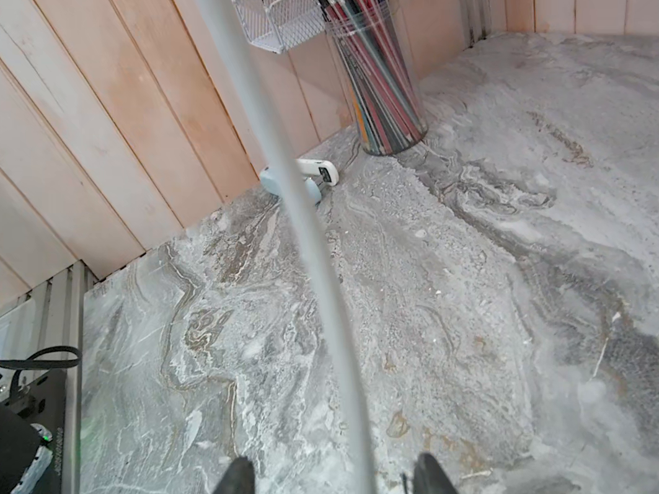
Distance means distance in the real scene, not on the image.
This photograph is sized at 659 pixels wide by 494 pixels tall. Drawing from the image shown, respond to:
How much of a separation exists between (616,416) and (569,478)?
41mm

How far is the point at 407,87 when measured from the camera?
0.47 m

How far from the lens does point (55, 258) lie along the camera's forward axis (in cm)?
57.9

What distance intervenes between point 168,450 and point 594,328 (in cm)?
29.3

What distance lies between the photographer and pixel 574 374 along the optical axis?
0.779ft

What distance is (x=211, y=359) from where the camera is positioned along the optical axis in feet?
1.16

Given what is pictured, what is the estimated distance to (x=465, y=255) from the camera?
13.14 inches

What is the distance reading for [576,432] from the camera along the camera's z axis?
0.22 m

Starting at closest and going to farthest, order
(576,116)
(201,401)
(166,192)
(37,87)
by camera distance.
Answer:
(201,401)
(576,116)
(37,87)
(166,192)

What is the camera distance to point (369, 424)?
0.25 meters

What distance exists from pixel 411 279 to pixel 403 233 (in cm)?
5.8

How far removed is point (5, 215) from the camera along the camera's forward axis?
0.53 metres

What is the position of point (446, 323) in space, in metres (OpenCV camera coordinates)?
(0.081, 0.050, 0.293)

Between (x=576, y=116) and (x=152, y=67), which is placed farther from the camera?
(x=152, y=67)

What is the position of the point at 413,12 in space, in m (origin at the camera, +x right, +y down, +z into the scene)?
(0.133, -0.350, 0.654)

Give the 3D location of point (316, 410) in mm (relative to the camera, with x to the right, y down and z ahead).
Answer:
(-9, 102, 281)

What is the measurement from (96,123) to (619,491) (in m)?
0.61

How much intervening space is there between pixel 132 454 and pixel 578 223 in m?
0.37

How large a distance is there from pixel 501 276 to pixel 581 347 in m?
0.07

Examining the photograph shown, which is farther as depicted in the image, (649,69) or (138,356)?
(649,69)

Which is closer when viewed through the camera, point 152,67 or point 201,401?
point 201,401

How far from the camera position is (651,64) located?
17.24 inches

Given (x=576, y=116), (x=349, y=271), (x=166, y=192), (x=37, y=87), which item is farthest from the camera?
(x=166, y=192)
